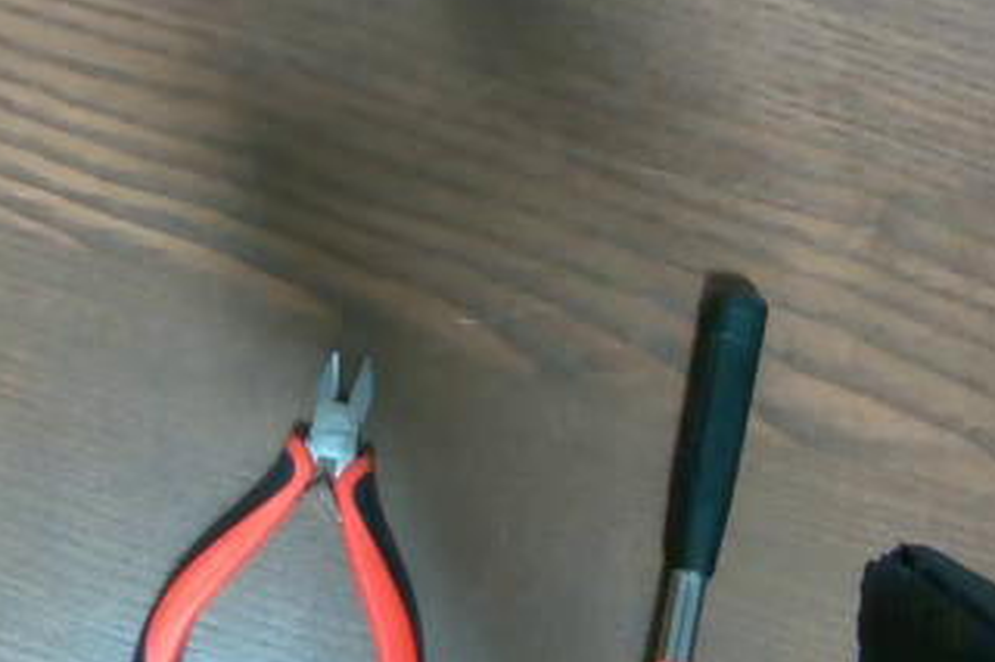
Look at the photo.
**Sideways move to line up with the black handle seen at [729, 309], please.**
0.103 meters right, more or less.

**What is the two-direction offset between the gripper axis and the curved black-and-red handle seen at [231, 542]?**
Shift 0.038 meters left and 0.119 meters down.

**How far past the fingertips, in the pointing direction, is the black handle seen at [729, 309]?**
About 0.183 meters.

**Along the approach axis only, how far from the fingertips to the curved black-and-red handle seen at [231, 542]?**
Close to 0.135 meters.

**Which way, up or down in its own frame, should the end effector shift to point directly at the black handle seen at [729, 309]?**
You'd move down.

